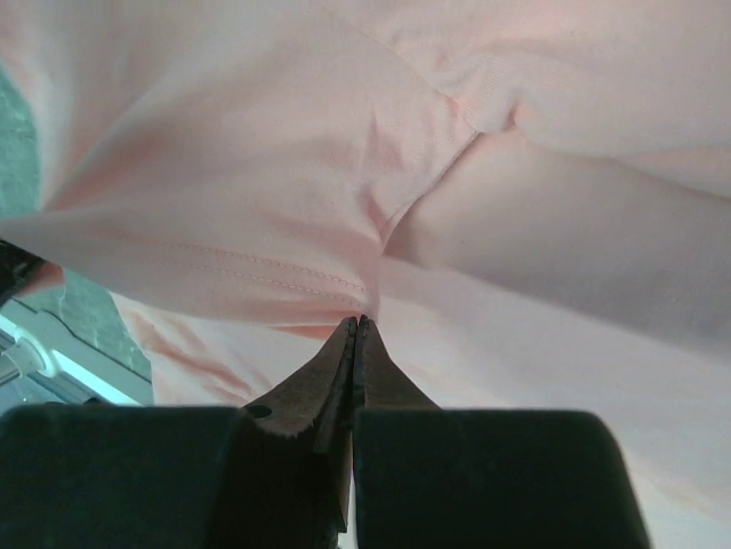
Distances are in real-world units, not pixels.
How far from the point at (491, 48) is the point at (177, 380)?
about 0.301 m
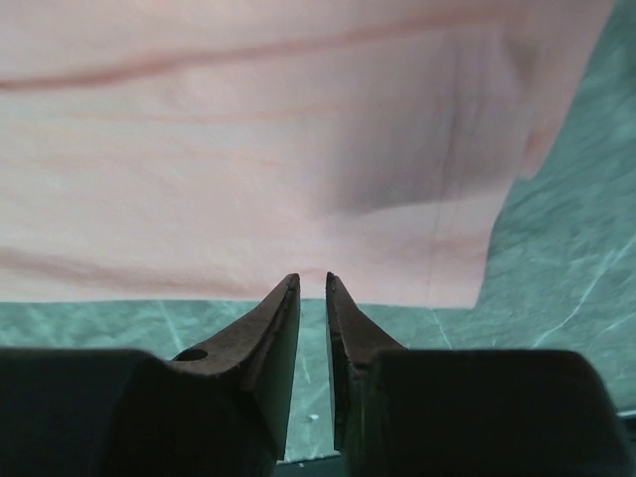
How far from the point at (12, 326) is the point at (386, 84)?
about 0.245 m
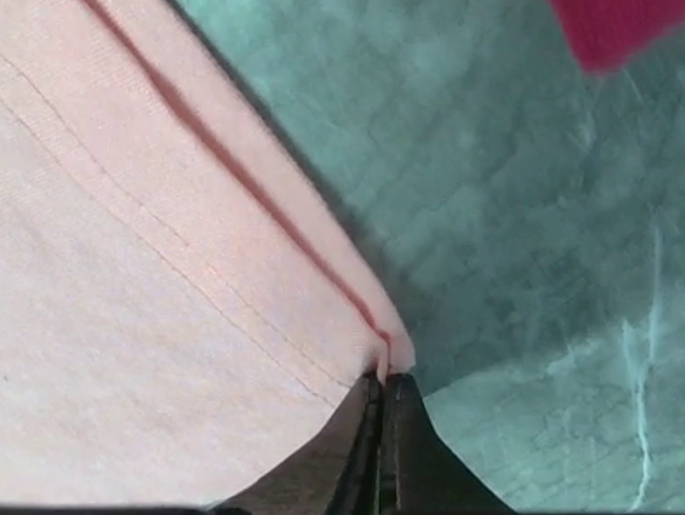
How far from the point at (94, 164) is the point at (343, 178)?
about 0.045 m
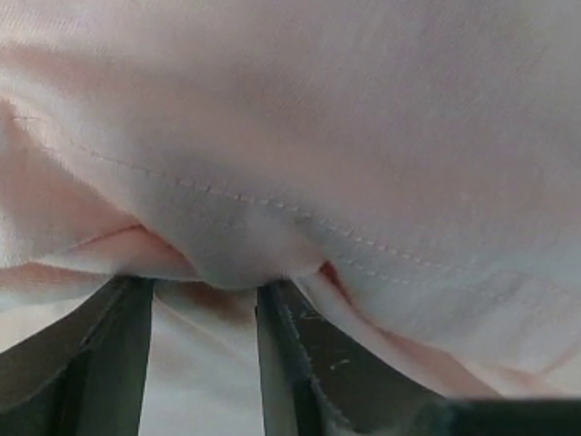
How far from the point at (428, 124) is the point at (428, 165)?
about 0.009 m
